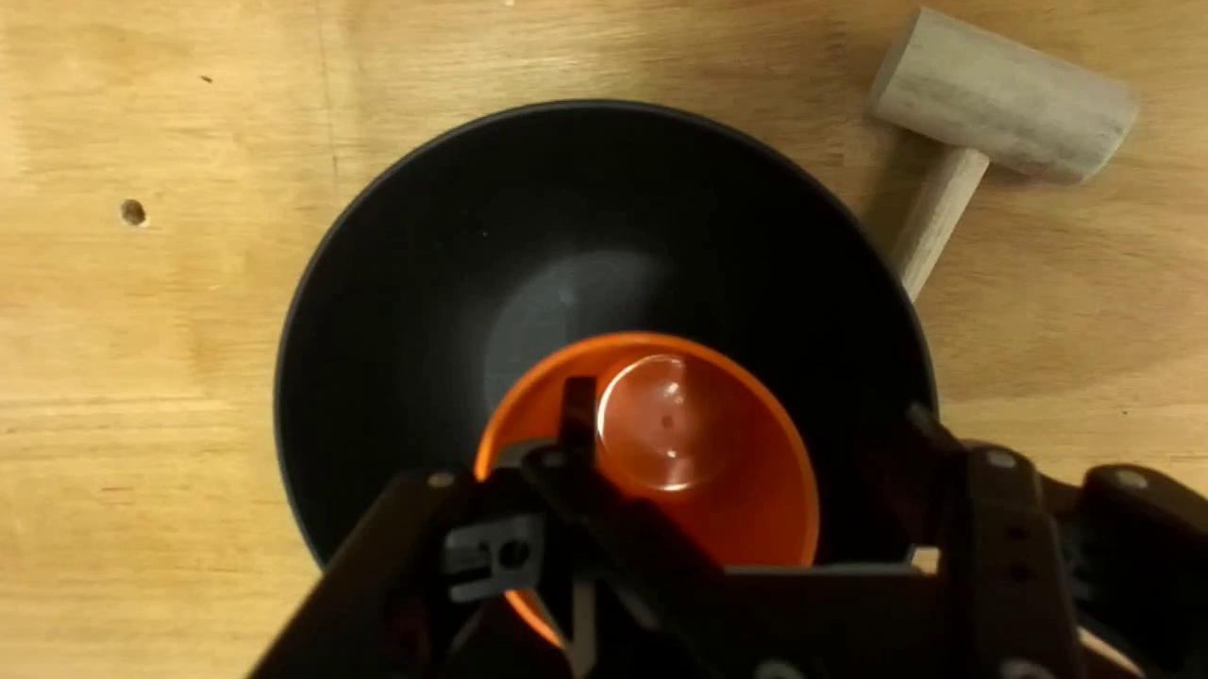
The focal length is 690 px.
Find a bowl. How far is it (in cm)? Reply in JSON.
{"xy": [396, 283], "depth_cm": 20.8}
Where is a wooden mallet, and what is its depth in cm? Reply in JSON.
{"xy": [1006, 100], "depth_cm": 18.3}
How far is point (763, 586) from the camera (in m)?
0.091
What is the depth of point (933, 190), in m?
0.206
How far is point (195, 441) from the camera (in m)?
0.269
